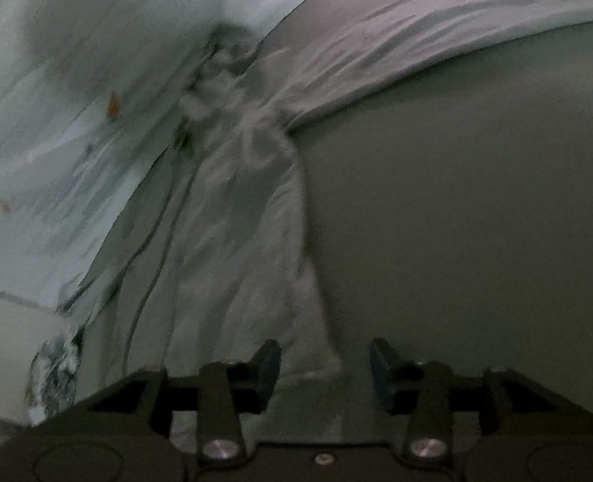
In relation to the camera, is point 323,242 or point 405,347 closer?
point 405,347

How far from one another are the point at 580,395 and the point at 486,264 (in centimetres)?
7.2

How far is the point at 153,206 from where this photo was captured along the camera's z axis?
0.506 m

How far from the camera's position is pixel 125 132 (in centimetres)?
64.7

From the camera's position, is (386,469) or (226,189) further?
(226,189)

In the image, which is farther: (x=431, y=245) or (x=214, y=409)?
(x=431, y=245)

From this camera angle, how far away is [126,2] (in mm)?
445

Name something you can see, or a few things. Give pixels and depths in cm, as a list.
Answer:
- sleeve [439, 40]: 21.2 cm

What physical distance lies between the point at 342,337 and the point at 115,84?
0.633 m

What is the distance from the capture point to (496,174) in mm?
152

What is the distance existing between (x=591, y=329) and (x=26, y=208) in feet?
3.535

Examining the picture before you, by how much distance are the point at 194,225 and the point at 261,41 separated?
359mm

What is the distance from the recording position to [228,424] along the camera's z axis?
0.207 ft

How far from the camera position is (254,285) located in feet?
0.800

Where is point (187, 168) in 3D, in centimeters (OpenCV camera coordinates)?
(-14.7, -9.7, 45.2)

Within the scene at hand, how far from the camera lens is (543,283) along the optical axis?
0.117m

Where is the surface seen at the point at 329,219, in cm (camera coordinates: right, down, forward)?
(2.1, -1.4, 22.7)

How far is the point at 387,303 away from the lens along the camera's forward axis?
171mm
